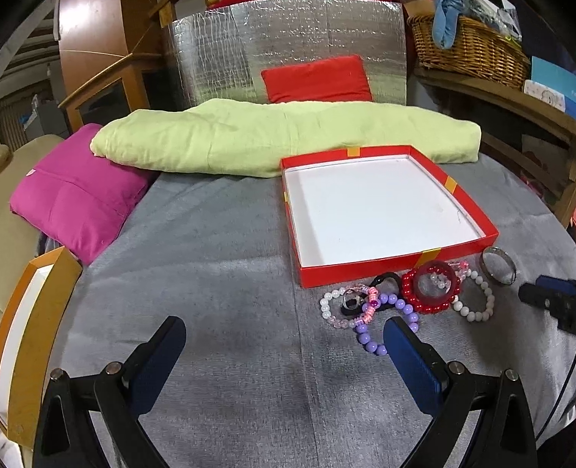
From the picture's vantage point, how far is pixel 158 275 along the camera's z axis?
0.264m

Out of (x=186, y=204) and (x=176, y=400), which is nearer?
(x=176, y=400)

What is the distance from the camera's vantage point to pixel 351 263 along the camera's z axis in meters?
0.209

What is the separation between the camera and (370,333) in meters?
0.180

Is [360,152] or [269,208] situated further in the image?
[360,152]

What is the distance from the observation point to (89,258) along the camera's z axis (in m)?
0.305

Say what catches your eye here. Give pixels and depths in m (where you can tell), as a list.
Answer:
- red box (393, 265): 0.216 m
- orange box (29, 333)
- green folded blanket (283, 139): 0.401 m
- silver bangle (498, 265)
- wicker basket (473, 48)
- pink cushion (78, 204)

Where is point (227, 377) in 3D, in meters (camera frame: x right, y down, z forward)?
(-0.050, 0.118, 0.162)

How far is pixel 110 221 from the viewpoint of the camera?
35.2cm

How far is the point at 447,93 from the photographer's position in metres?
0.763

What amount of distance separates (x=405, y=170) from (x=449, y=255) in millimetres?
217

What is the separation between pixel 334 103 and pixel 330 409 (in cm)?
71.8

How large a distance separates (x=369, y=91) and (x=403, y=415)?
3.252 ft

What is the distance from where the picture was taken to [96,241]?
0.318 metres

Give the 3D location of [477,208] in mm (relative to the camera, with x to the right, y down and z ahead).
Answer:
(263, -41, 243)

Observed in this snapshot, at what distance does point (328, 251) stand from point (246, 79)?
89.8 cm

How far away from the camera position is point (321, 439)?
0.117 metres

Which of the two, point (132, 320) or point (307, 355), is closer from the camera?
point (307, 355)
